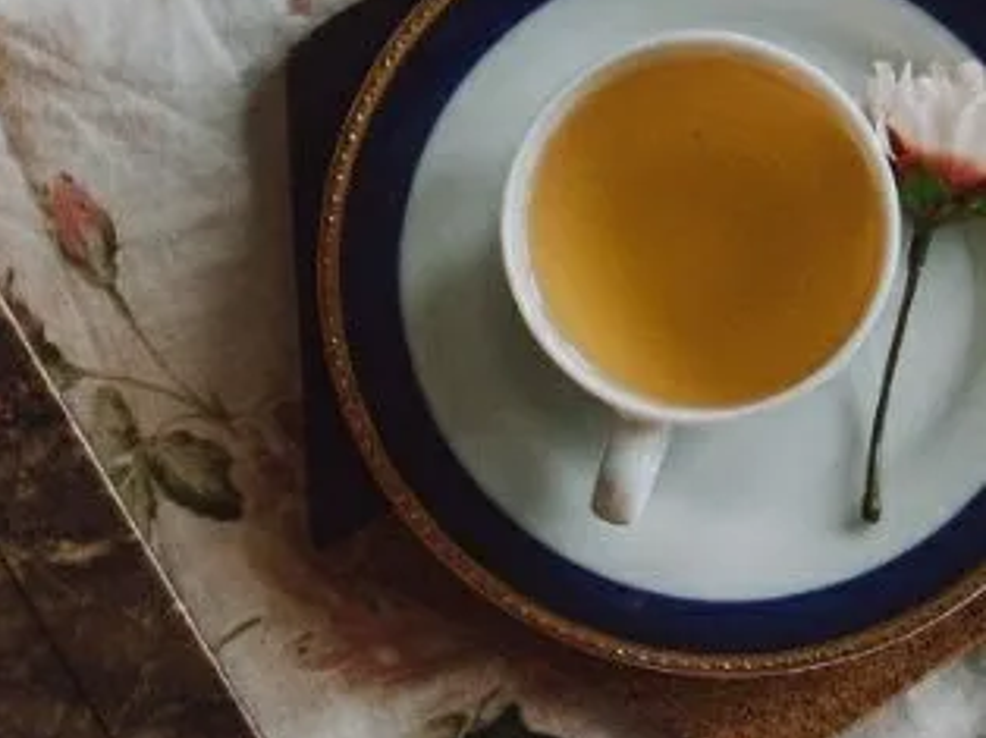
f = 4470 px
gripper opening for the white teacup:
3.2 inches
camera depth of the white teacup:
37.3 inches
